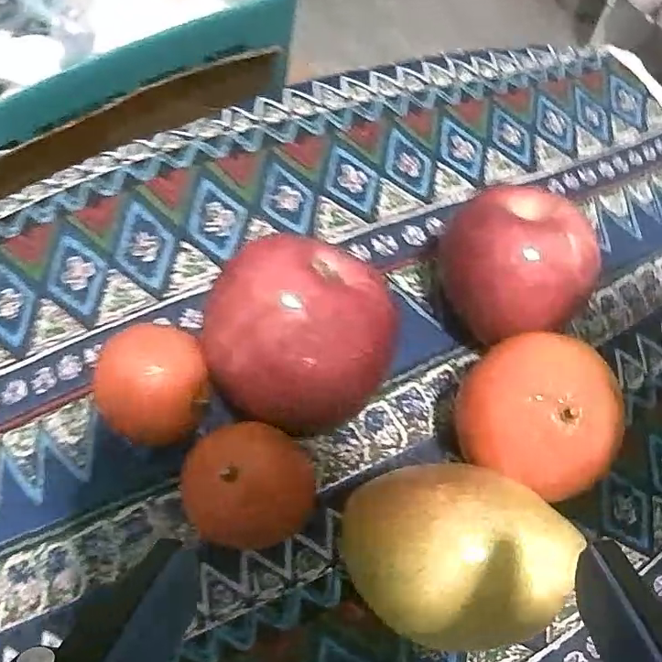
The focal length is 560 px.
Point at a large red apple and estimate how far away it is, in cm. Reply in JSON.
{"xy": [301, 335], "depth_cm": 17.4}
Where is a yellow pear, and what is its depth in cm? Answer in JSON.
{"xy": [459, 555], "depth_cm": 15.3}
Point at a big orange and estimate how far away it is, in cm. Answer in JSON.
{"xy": [541, 415], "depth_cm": 18.9}
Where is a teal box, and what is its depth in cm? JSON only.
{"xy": [95, 88], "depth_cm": 32.2}
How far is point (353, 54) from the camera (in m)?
0.883
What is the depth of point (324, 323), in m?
0.176
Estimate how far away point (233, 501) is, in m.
0.172
